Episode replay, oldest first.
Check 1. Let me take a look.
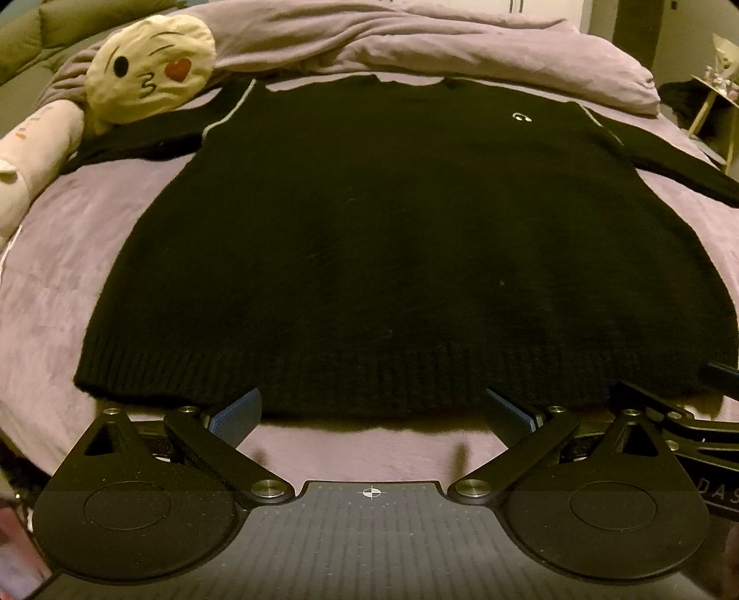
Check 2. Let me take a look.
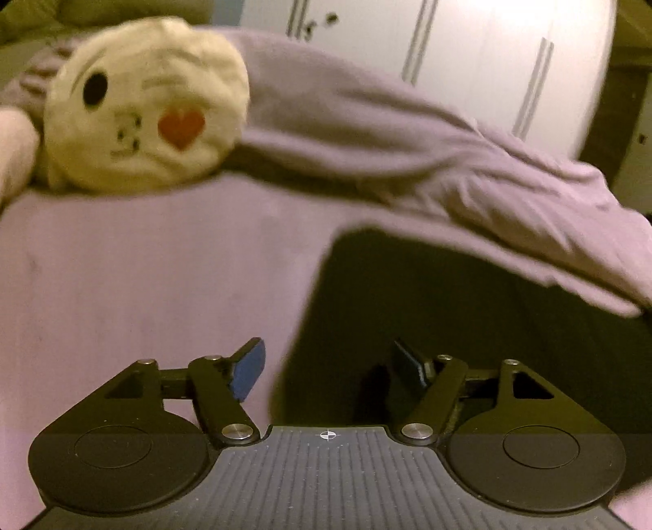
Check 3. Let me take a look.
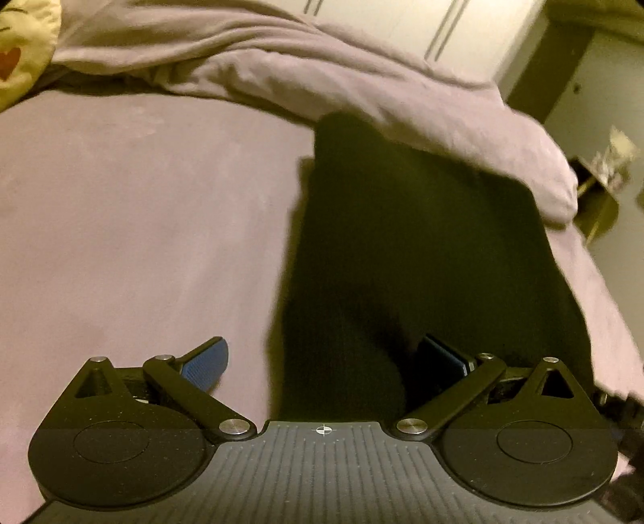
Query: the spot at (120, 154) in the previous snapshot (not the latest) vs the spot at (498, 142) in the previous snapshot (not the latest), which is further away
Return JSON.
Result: {"estimate": "spot at (498, 142) in the previous snapshot (not the latest)"}
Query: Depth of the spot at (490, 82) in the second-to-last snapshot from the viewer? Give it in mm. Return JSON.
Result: {"estimate_mm": 1432}
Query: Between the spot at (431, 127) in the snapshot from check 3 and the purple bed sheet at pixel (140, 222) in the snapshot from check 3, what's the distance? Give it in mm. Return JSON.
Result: {"estimate_mm": 394}
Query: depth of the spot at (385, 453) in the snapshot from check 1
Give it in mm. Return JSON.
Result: {"estimate_mm": 167}
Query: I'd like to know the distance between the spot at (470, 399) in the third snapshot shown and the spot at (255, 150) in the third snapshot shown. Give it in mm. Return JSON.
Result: {"estimate_mm": 313}
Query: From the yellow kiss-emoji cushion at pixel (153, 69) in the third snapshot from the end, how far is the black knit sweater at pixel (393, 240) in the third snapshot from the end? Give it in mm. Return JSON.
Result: {"estimate_mm": 681}
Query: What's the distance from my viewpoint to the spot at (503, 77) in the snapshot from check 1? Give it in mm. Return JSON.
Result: {"estimate_mm": 576}
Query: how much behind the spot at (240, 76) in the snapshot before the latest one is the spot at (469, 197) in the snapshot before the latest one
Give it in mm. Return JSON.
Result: {"estimate_mm": 94}
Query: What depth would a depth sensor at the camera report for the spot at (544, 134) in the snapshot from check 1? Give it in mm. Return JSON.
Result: {"estimate_mm": 384}
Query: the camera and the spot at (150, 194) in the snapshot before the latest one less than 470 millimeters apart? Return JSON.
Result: {"estimate": true}
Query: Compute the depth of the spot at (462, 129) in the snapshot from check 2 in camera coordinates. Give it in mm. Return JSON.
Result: {"estimate_mm": 478}
